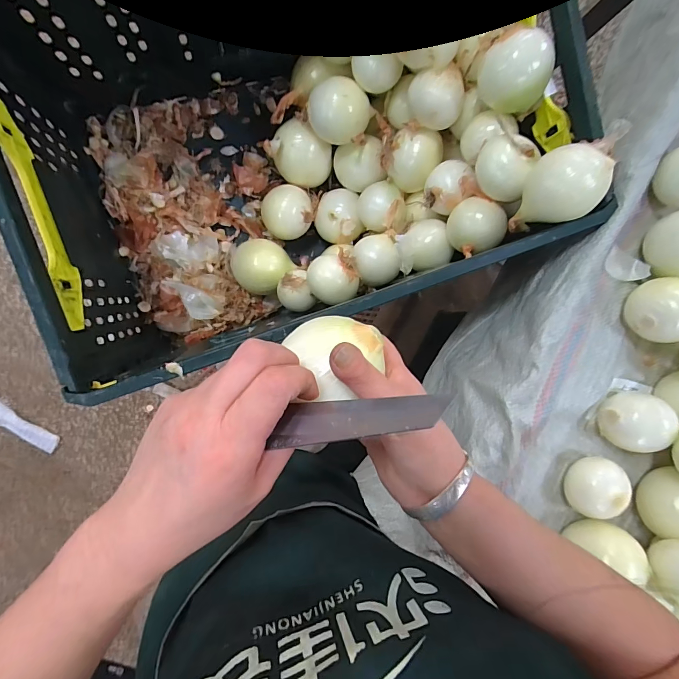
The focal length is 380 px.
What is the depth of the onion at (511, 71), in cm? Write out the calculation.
Endpoints: (519, 29), (519, 115)
Actual size ~ 9.9 cm
Size in the image = 115 - 29 = 86 px
Distance from the camera = focal length * actual size / size in the image = 380 * 9.9 / 86 = 43.7 cm
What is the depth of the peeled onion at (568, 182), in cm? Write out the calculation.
Endpoints: (509, 231), (614, 160)
Actual size ~ 13.6 cm
Size in the image = sqrt((614 - 509)**2 + (231 - 160)**2) = 127 px
Distance from the camera = focal length * actual size / size in the image = 380 * 13.6 / 127 = 40.7 cm
